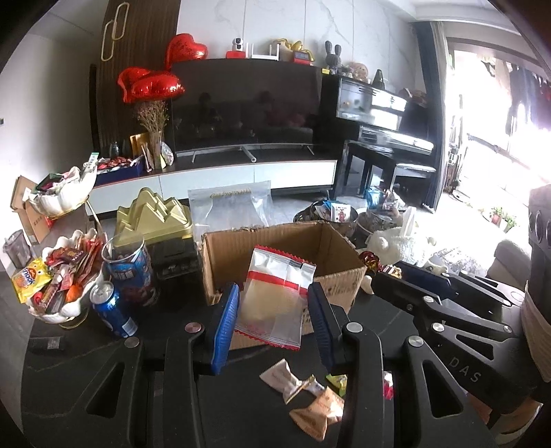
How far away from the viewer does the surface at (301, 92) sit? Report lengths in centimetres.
About 140.9 centimetres

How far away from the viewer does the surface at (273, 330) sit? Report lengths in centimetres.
About 10.9 centimetres

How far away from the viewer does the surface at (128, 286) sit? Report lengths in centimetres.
About 32.5 centimetres

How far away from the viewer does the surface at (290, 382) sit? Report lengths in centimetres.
About 25.9 centimetres

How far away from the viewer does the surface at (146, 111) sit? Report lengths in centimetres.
About 106.0 centimetres

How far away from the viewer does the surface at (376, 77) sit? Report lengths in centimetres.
About 136.9 centimetres

